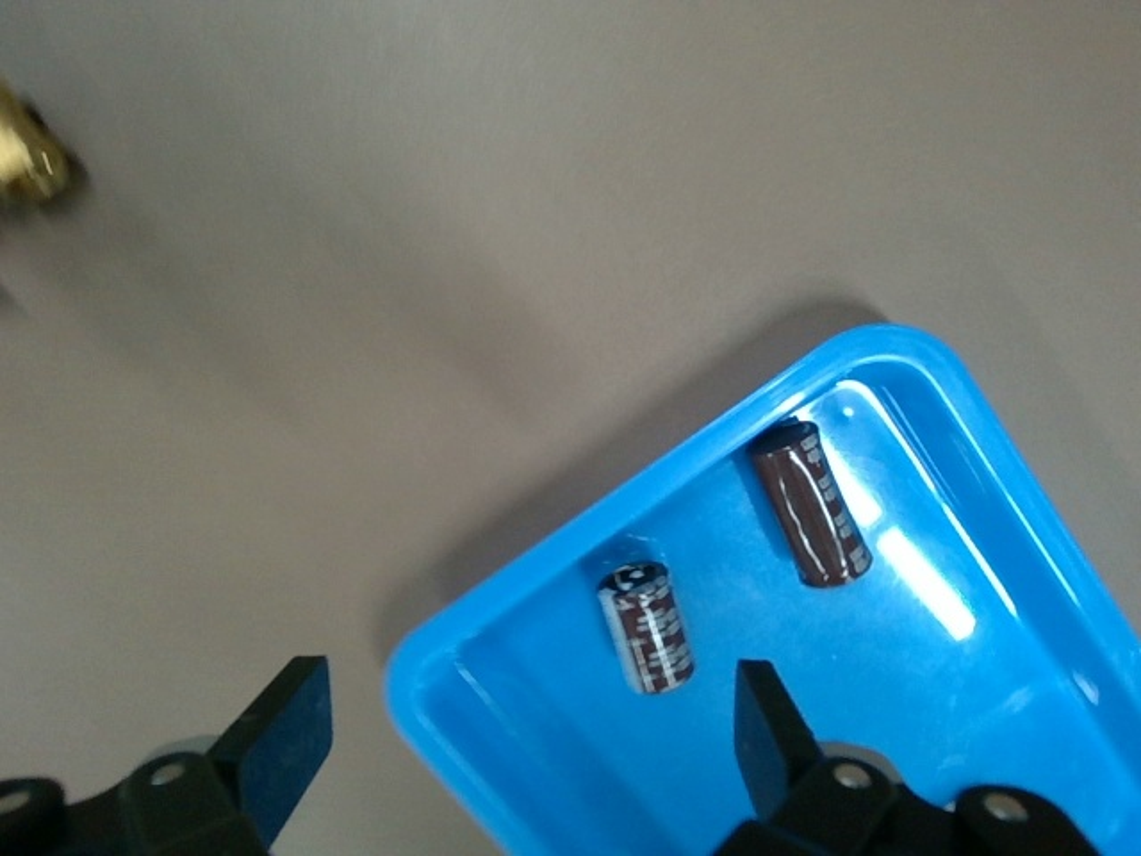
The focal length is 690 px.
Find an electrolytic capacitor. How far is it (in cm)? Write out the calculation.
Position in the image: (635, 596)
Edge pixels: (627, 566), (664, 691)
Apparent span = √((664 − 627)² + (691 − 566)²) = 130 px
True span ≈ 5.1 cm
Depth = focal length × true span ÷ apparent span = 690 × 5.1 ÷ 130 = 27.1 cm
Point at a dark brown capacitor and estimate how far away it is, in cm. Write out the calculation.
Position in the image: (787, 455)
Edge pixels: (777, 518), (838, 492)
Apparent span = √((838 − 777)² + (518 − 492)²) = 66 px
True span ≈ 2.4 cm
Depth = focal length × true span ÷ apparent span = 690 × 2.4 ÷ 66 = 25.1 cm
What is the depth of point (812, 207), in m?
0.27
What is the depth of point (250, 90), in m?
0.26
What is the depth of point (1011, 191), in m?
0.26
